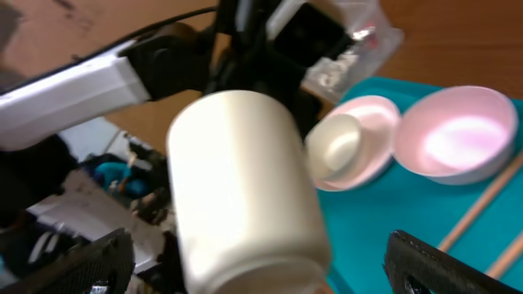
[request] To move the bowl near (453, 145) away from the middle of the image, do I slide it right or left?
[reply] right
[request] Suppose a toy car drives from the bowl near (453, 145) straight to the photo's left side. Does it have to cross the middle of the photo?
[reply] yes
